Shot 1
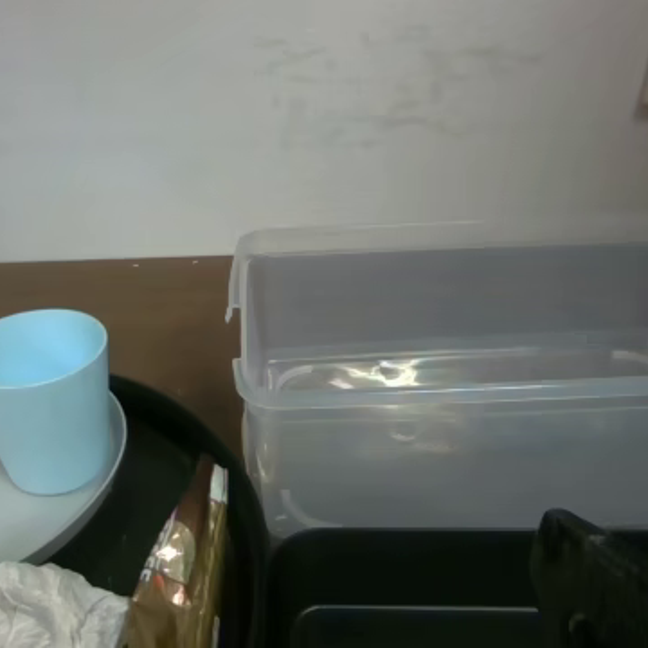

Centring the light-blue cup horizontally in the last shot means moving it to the right.
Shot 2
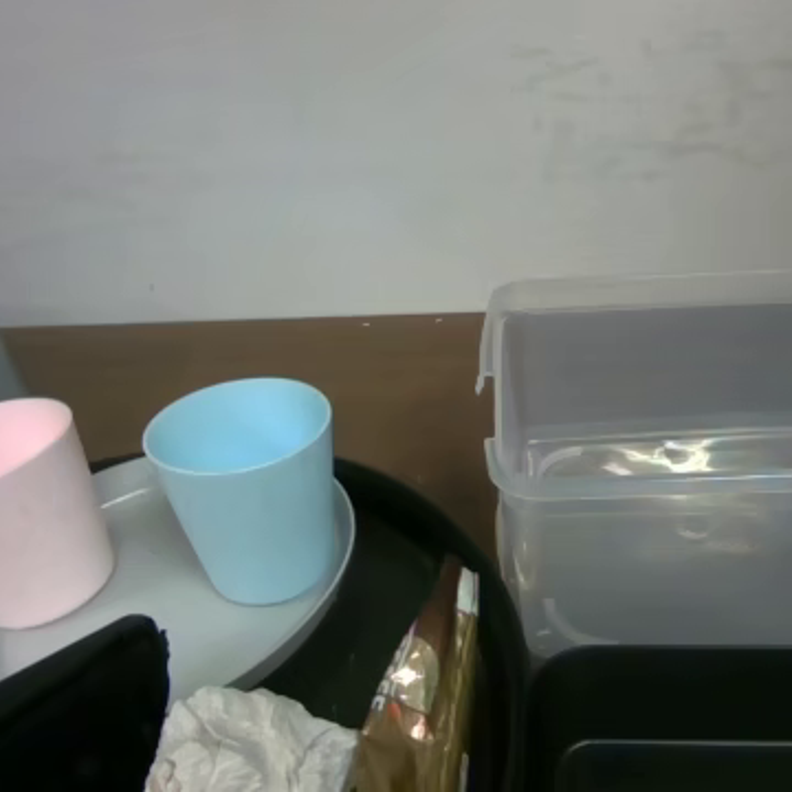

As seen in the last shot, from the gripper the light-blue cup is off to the left.
